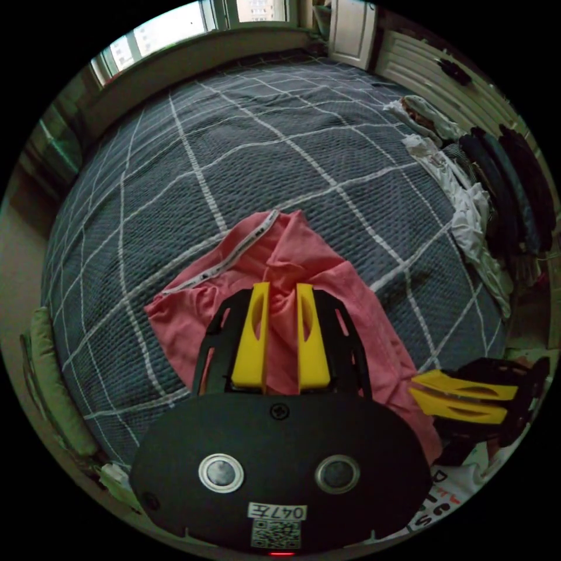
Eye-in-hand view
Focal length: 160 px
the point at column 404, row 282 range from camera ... 182 mm
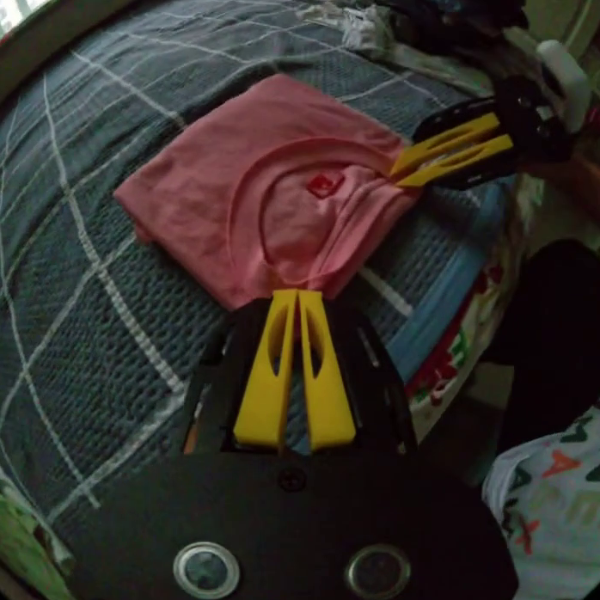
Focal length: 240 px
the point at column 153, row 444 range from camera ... 161 mm
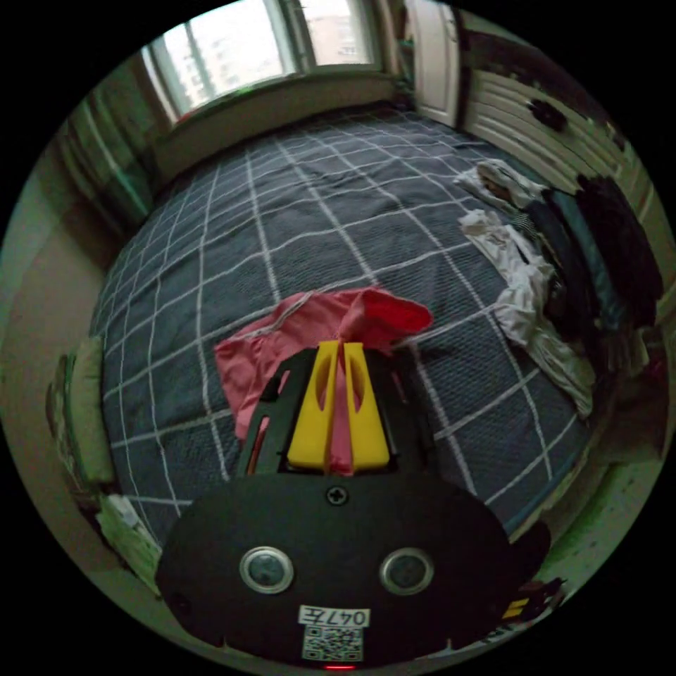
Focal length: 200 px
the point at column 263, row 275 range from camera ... 374 mm
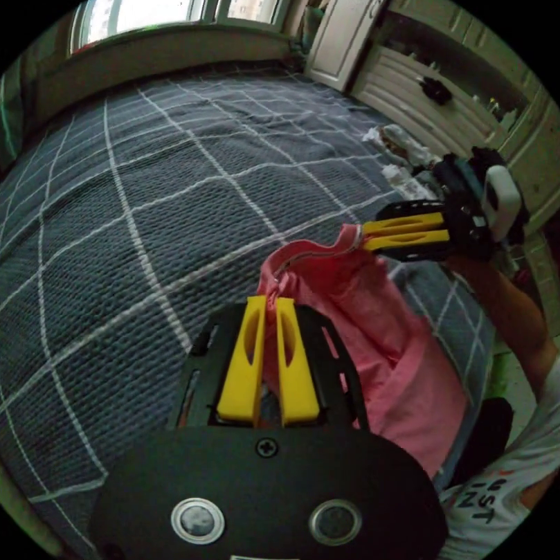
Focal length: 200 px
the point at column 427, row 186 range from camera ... 493 mm
